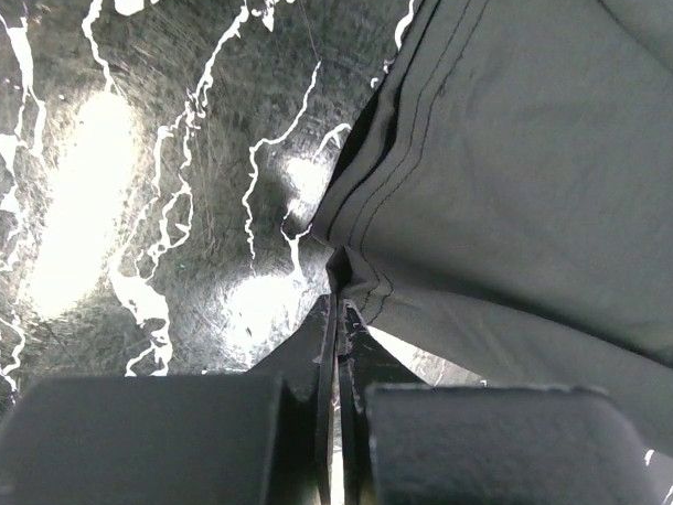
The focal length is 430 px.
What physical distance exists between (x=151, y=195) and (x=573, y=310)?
22.0 centimetres

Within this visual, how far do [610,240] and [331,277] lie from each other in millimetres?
156

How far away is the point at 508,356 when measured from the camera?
22.7 cm

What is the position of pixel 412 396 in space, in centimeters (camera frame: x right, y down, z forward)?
(0.6, 1.1, 3.4)

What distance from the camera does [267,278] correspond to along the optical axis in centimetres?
18.6

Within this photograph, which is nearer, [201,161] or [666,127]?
[201,161]

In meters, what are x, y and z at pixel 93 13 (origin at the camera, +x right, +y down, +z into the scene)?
(-0.080, -0.079, 0.143)

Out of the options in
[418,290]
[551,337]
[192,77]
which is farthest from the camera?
[551,337]

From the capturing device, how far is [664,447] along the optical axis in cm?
28.2

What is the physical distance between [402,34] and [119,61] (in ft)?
0.342

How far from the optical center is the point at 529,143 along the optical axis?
0.193 metres

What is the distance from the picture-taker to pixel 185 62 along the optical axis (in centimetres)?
15.4

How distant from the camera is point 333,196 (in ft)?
0.592

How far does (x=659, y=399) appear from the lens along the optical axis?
0.272m

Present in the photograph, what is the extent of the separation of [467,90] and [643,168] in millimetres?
112

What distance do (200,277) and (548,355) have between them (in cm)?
19.0

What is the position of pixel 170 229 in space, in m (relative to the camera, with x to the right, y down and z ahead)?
(-0.065, -0.009, 0.170)

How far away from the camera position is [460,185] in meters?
0.188

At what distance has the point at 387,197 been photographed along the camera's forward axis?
7.15 inches

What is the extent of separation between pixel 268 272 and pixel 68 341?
0.278ft

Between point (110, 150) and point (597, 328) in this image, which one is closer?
point (110, 150)

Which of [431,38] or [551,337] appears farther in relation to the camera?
[551,337]

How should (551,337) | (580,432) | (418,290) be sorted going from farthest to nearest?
(551,337) > (418,290) > (580,432)
